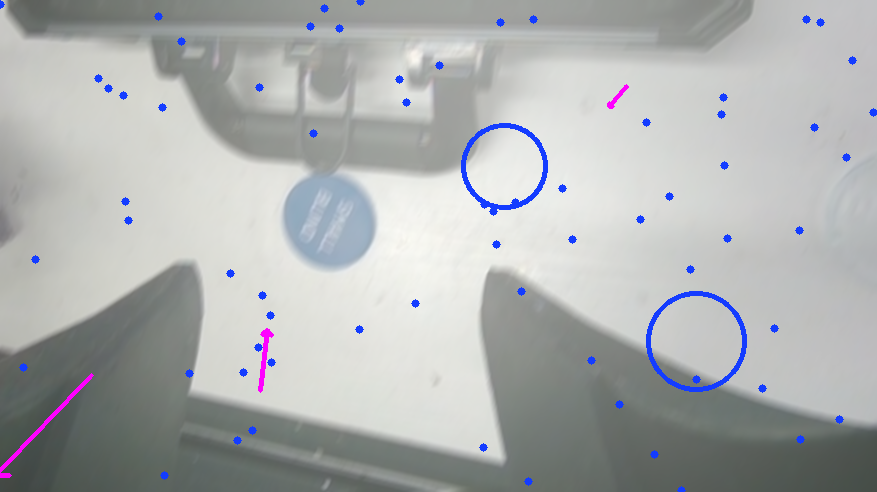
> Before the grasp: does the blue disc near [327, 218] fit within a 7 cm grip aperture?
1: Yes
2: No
1: Yes
